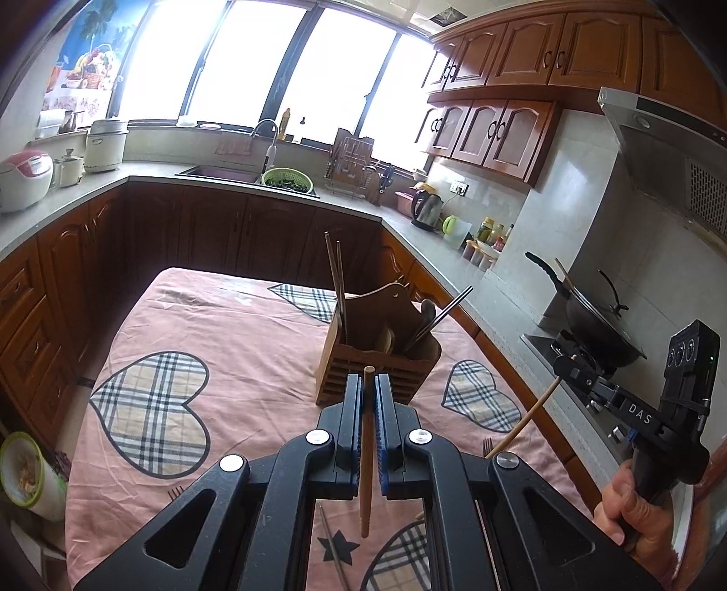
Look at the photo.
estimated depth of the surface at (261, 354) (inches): 16.4
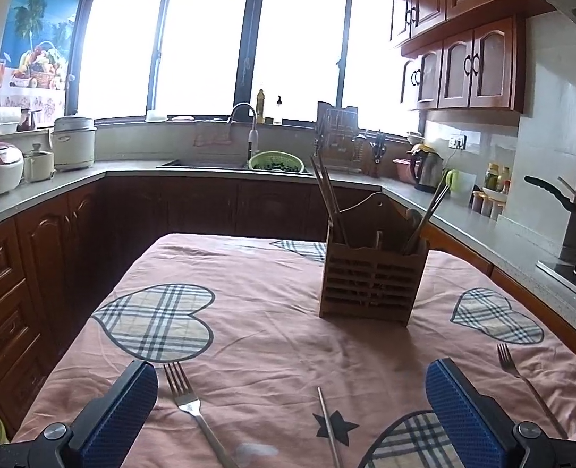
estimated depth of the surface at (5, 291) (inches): 29.0
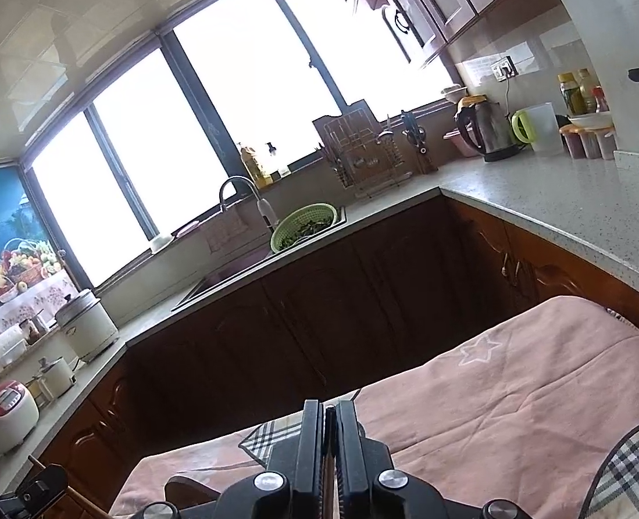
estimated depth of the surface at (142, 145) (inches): 68.9
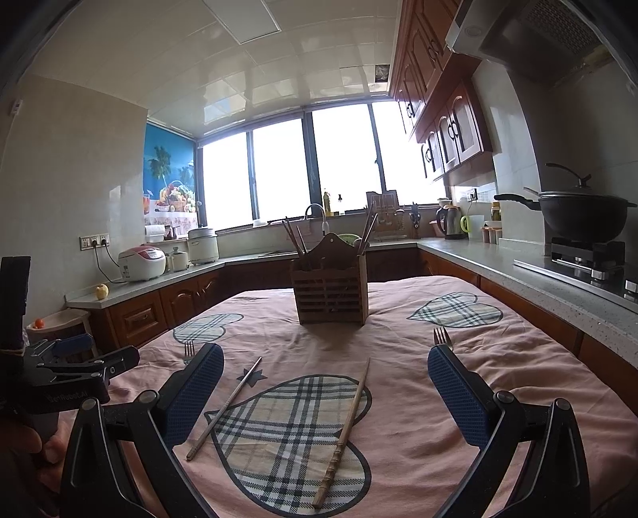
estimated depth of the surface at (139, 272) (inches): 43.7
